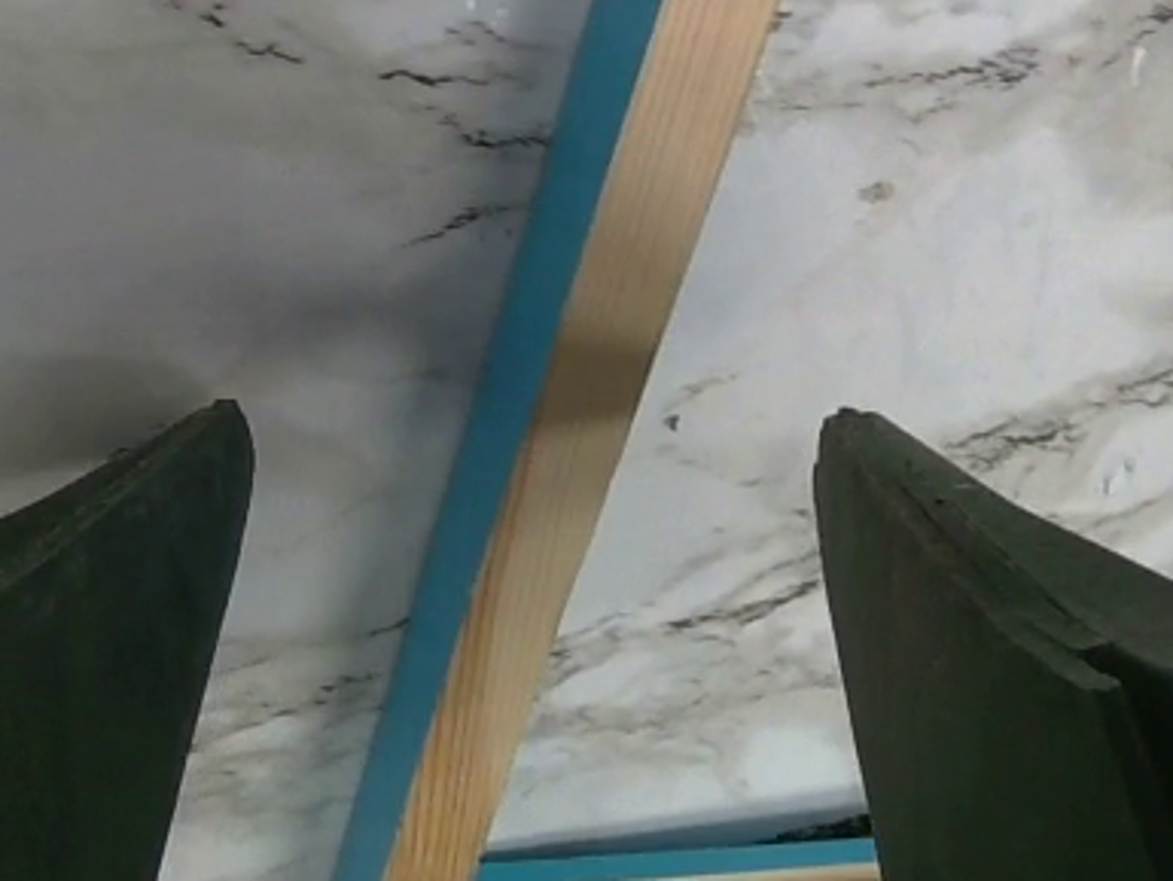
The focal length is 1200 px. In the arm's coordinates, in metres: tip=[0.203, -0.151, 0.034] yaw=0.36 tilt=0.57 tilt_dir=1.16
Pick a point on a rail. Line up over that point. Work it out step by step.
Rail: at (629, 248)
Where the gripper would land: (519, 415)
Gap right in the picture ~ 0.014 m
Gap up in the picture ~ 0.023 m
Picture right, in the arm's axes = (cos(yaw), sin(yaw)) = (cos(0.36), sin(0.36)) = (0.936, 0.352)
Picture up, in the arm's axes = (-sin(yaw), cos(yaw)) = (-0.352, 0.936)
Move = gap right * picture right + gap up * picture up = 0.014 * (0.936, 0.352) + 0.023 * (-0.352, 0.936) = (0.005, 0.026) m
Goal = tip + move = (0.203, -0.151) + (0.005, 0.026) = (0.208, -0.125) m
Length of the move = sqrt(0.005**2 + 0.026**2) = 0.026 m
Lined up to begin with (within 0.02 m)? 0.026 >= 0.02, so no
